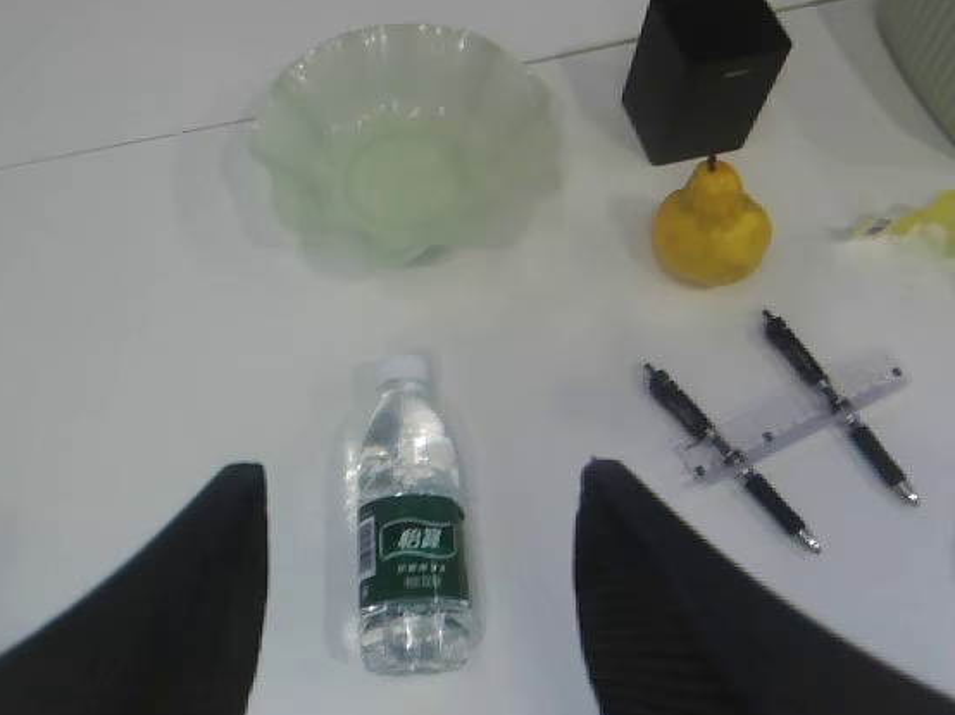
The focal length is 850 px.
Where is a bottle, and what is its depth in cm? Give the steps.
Location: (412, 581)
Opposite edges: (411, 357), (416, 672)
Apparent size = sqrt((416 - 411)^2 + (672 - 357)^2) = 315 px
Actual size: about 17.9 cm
Distance from the camera = focal length * actual size / apparent size = 850 * 17.9 / 315 = 48.3 cm
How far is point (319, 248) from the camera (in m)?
0.62
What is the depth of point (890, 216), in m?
0.62
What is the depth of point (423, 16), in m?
0.74
